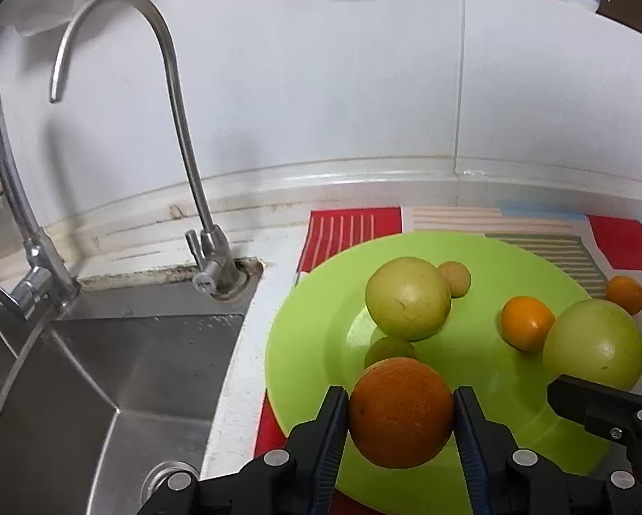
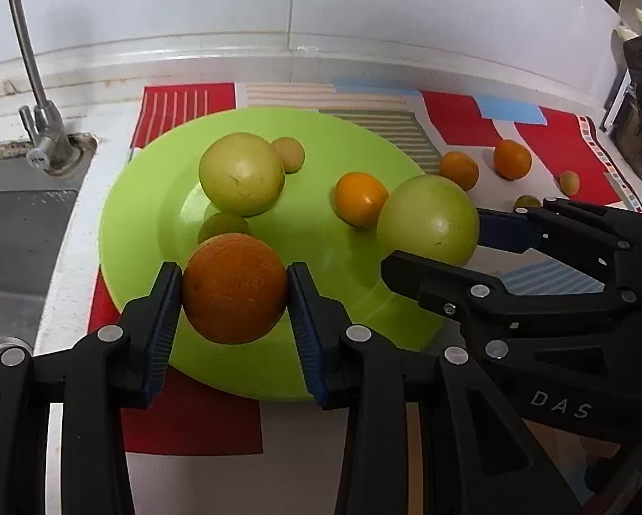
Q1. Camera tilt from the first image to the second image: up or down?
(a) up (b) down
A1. (b) down

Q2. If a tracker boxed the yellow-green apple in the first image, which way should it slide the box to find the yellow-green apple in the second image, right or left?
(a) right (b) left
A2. (b) left

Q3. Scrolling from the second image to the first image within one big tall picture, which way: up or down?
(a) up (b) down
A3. (a) up

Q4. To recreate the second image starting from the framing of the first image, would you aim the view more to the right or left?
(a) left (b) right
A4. (b) right

